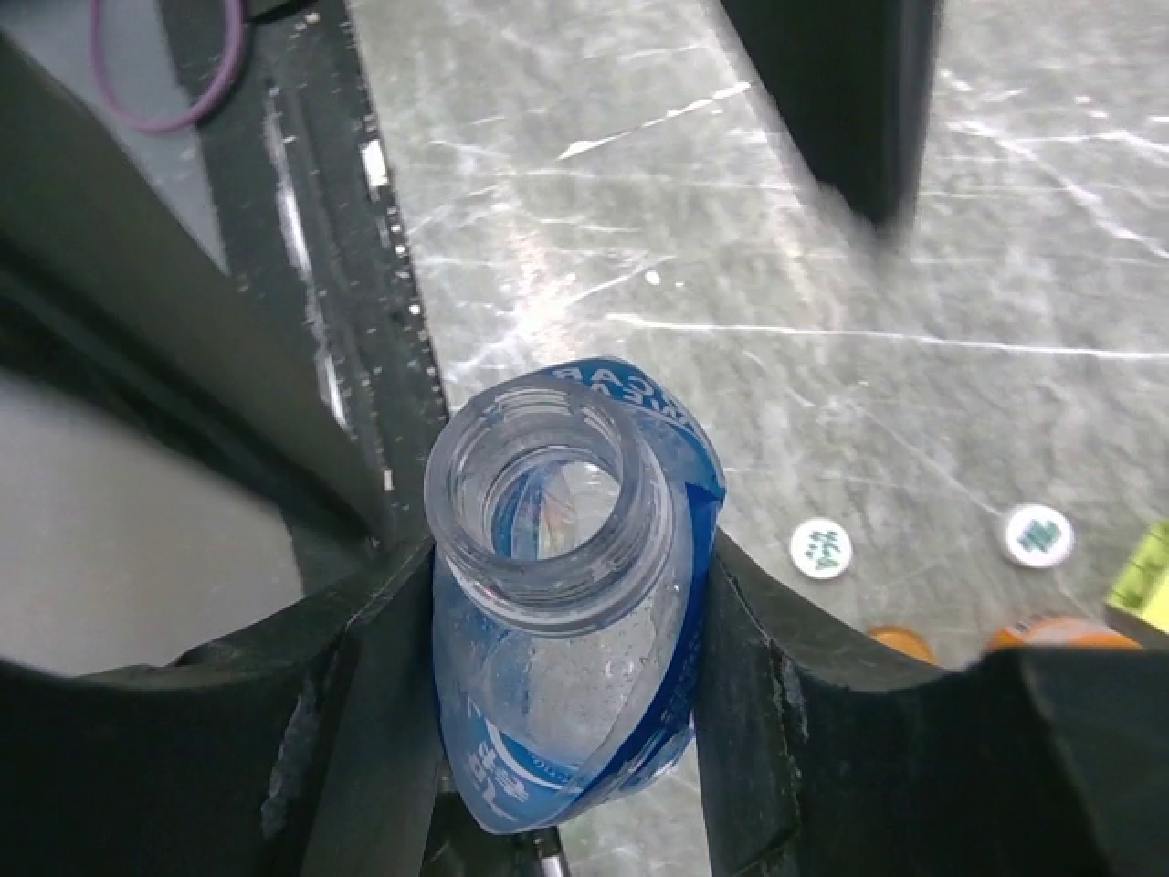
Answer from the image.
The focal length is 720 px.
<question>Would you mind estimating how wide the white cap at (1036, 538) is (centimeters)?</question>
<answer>Looks like 3.2 cm.</answer>
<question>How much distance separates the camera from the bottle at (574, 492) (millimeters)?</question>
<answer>Estimated at 112 mm.</answer>
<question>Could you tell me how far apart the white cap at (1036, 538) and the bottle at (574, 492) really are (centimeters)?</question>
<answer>Approximately 30.7 cm.</answer>
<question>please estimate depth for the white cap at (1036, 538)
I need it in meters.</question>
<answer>Around 0.334 m.</answer>
